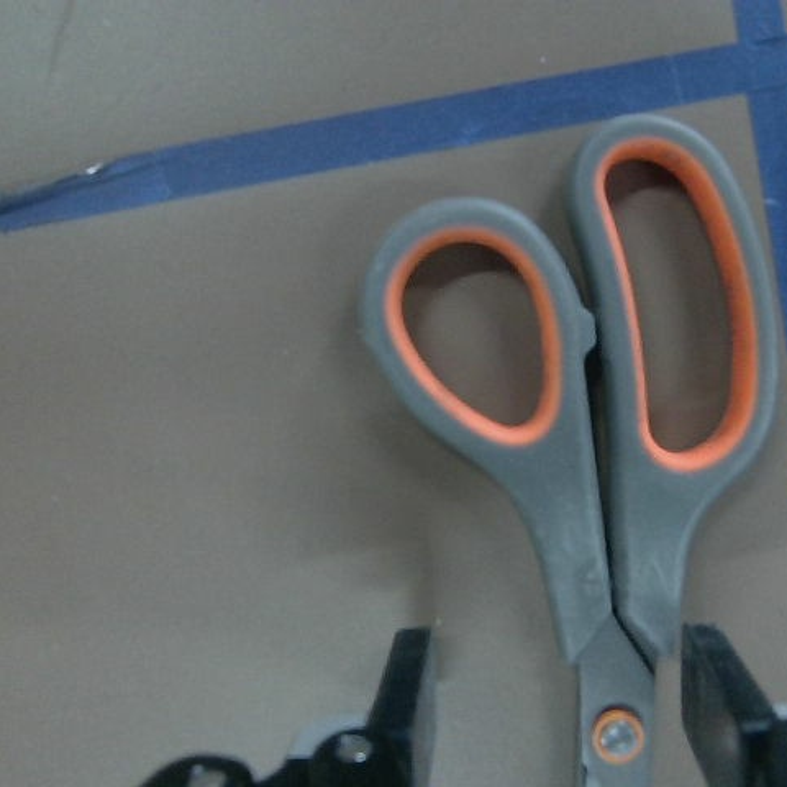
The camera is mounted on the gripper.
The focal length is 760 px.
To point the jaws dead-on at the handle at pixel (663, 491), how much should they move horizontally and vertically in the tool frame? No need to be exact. 2 cm to the right and 4 cm up, then it's aligned.
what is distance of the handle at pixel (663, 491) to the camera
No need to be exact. Close to 15 cm.
